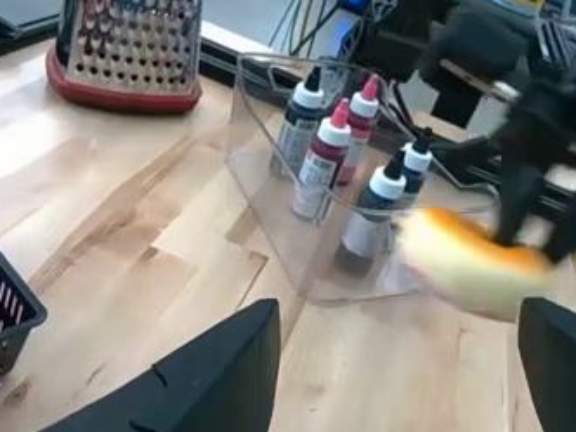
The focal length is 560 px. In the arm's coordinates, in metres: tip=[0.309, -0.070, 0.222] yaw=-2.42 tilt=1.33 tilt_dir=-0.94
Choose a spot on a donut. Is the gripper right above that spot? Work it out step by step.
Donut: pixel (476, 257)
Spot straight below the gripper: below the picture
Error right in the picture ≈ 0.066 m
Error up in the picture ≈ 0.114 m
Picture right, in the arm's axes = (cos(yaw), sin(yaw)) = (cos(-2.42), sin(-2.42)) = (-0.751, -0.661)
Picture up, in the arm's axes = (-sin(yaw), cos(yaw)) = (0.661, -0.751)
Move = error right × picture right + error up × picture up = 0.066 × (-0.751, -0.661) + 0.114 × (0.661, -0.751) = (0.026, -0.129) m
Goal = tip + move = (0.309, -0.070) + (0.026, -0.129) = (0.335, -0.199) m
Length of the move = √(0.026² + (-0.129)²) = 0.132 m
Lined up (within 0.02 m)? 0.132 ≥ 0.02, so no
